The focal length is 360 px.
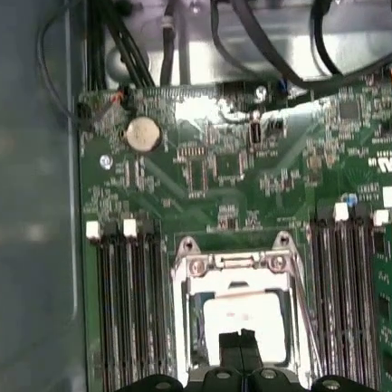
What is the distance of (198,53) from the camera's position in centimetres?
23.3

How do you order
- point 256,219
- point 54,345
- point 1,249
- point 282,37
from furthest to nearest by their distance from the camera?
1. point 282,37
2. point 256,219
3. point 54,345
4. point 1,249

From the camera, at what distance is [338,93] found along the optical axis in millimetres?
210

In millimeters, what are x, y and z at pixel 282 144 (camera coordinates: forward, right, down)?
(211, 51, -31)

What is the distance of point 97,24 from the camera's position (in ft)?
0.789

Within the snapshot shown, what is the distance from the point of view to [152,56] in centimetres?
23.8

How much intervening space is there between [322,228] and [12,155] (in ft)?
0.525

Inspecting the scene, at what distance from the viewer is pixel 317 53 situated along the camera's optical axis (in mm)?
220

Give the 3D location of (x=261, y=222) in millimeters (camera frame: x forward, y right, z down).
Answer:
(208, 38, 16)

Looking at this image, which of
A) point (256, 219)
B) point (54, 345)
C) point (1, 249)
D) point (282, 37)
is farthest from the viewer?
point (282, 37)

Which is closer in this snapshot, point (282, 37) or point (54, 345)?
point (54, 345)

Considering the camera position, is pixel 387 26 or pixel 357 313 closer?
pixel 357 313

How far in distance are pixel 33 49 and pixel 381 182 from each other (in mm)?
200

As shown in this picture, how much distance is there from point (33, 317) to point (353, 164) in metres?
0.186

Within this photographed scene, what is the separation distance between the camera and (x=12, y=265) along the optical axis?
150mm

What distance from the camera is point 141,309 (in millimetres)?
208

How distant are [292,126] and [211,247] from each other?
0.086 metres

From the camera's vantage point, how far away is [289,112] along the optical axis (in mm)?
212

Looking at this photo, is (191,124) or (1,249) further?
(191,124)

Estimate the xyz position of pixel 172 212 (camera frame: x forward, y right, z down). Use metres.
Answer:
(0.213, -0.014, 0.010)

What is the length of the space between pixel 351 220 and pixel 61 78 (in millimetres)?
182

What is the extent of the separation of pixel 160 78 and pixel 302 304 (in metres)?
0.164

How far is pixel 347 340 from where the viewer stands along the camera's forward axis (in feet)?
0.645
